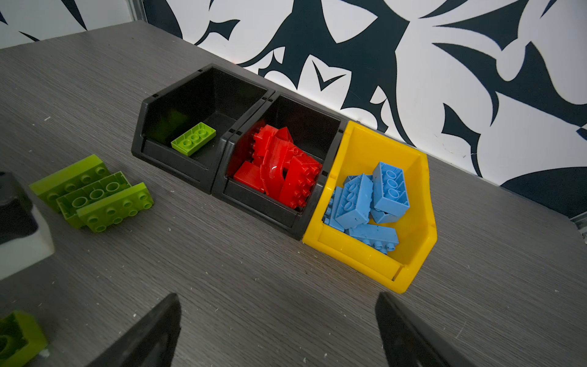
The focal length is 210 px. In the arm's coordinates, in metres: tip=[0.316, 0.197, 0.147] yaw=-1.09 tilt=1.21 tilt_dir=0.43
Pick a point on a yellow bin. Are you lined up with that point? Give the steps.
Yellow bin: pixel (349, 256)
Spot straight below the gripper: (265, 345)
Gap right in the image ≈ 0.082 m
Gap up in the image ≈ 0.070 m
Image right, in the arm's axes = (cos(yaw), sin(yaw)) = (cos(-1.09), sin(-1.09)) = (0.462, -0.887)
Image up, in the arm's axes = (-sin(yaw), cos(yaw)) = (0.887, 0.462)
Move = gap right · image right + gap up · image up = 0.082 · (0.462, -0.887) + 0.070 · (0.887, 0.462) = (0.100, -0.040) m
New position = tip + move = (0.316, 0.197) + (0.100, -0.040) = (0.416, 0.157) m
Length of the move = √(0.100² + (-0.040)²) = 0.108 m
Lined up (within 0.02 m)? 0.108 ≥ 0.02, so no
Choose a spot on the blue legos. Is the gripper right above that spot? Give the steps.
Blue legos: pixel (369, 201)
Spot straight below the gripper: (265, 345)
Gap right in the image ≈ 0.105 m
Gap up in the image ≈ 0.120 m
Image right, in the arm's axes = (cos(yaw), sin(yaw)) = (cos(-1.09), sin(-1.09)) = (0.462, -0.887)
Image up, in the arm's axes = (-sin(yaw), cos(yaw)) = (0.887, 0.462)
Move = gap right · image right + gap up · image up = 0.105 · (0.462, -0.887) + 0.120 · (0.887, 0.462) = (0.155, -0.038) m
New position = tip + move = (0.316, 0.197) + (0.155, -0.038) = (0.471, 0.159) m
Length of the move = √(0.155² + (-0.038)²) = 0.160 m
Lined up (within 0.02 m)? 0.160 ≥ 0.02, so no
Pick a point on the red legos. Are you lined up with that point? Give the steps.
Red legos: pixel (278, 172)
Spot straight below the gripper: (265, 345)
Gap right in the image ≈ 0.001 m
Gap up in the image ≈ 0.157 m
Image right, in the arm's axes = (cos(yaw), sin(yaw)) = (cos(-1.09), sin(-1.09)) = (0.462, -0.887)
Image up, in the arm's axes = (-sin(yaw), cos(yaw)) = (0.887, 0.462)
Move = gap right · image right + gap up · image up = 0.001 · (0.462, -0.887) + 0.157 · (0.887, 0.462) = (0.140, 0.072) m
New position = tip + move = (0.316, 0.197) + (0.140, 0.072) = (0.456, 0.269) m
Length of the move = √(0.140² + 0.072²) = 0.157 m
Lined up (within 0.02 m)? 0.157 ≥ 0.02, so no
